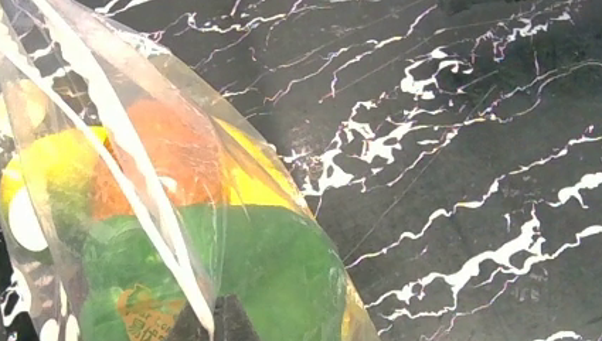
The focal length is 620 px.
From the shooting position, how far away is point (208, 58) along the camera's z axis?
1.540ft

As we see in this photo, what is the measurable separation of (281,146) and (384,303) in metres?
0.129

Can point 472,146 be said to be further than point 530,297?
Yes

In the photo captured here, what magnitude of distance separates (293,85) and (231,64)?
0.053 meters

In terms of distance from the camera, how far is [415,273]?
361 mm

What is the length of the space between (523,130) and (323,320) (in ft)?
0.838

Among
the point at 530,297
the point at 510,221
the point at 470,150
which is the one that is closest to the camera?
the point at 530,297

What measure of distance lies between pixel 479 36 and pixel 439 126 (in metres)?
0.076

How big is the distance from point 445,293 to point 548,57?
0.567ft

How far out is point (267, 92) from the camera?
17.47 inches

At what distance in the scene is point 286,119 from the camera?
42.9 centimetres

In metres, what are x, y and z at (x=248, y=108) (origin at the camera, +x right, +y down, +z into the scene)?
(-0.038, -0.044, 0.440)

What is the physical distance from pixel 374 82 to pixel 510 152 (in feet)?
0.327

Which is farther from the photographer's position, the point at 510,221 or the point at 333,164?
the point at 333,164

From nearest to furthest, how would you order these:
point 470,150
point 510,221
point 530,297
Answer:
point 530,297
point 510,221
point 470,150

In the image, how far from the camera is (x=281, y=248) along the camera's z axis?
0.183 m

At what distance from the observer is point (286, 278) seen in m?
0.180

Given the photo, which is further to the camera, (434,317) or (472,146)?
(472,146)

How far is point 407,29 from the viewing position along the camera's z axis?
45.1 cm

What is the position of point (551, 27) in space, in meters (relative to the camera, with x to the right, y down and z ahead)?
(0.160, -0.092, 0.432)

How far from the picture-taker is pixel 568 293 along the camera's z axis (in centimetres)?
34.3

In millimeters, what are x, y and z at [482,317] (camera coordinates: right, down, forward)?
(97, 81, 343)

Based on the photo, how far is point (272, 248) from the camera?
0.180m
